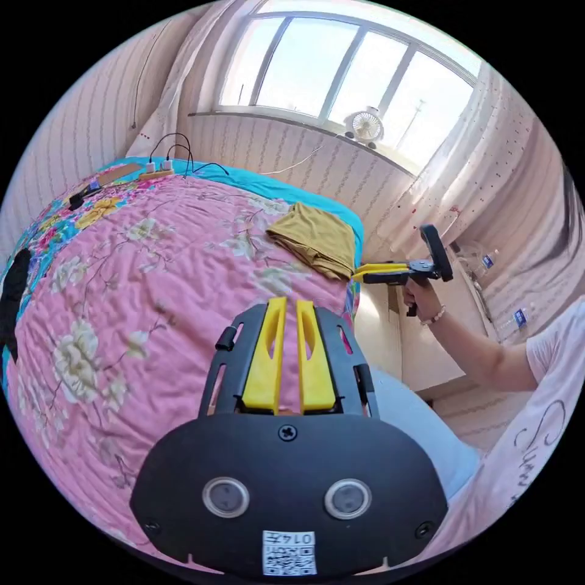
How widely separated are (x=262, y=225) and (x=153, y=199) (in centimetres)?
45.7

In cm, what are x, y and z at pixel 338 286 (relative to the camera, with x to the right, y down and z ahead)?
(11.2, -3.2, 42.4)

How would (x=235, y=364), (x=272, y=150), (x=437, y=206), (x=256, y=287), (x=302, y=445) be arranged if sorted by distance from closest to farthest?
(x=302, y=445), (x=235, y=364), (x=256, y=287), (x=437, y=206), (x=272, y=150)

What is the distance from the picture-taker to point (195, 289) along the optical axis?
0.307m

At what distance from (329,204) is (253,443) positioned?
0.829 meters

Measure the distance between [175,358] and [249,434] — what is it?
0.846 ft

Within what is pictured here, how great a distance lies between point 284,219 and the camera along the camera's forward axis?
19.83 inches

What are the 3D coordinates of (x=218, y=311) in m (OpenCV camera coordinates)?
(-0.138, 0.022, 0.297)

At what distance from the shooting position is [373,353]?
3.504 ft

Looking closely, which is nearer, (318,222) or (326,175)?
(318,222)

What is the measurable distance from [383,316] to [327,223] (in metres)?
1.015

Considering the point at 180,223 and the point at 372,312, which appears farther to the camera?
the point at 372,312

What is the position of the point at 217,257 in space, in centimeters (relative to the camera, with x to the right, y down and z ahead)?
(-17.9, -9.7, 37.1)

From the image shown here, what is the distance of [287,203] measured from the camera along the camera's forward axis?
61.9 centimetres

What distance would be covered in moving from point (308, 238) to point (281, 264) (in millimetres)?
132

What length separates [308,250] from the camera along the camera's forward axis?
43.8 cm

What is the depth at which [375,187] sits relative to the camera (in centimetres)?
103.1

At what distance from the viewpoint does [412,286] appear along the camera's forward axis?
0.948ft

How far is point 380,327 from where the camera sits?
3.948 feet

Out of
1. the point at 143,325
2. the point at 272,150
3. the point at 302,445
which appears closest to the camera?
the point at 302,445

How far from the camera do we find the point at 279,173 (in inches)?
46.26

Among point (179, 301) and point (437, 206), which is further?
point (437, 206)

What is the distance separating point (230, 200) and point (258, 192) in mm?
146
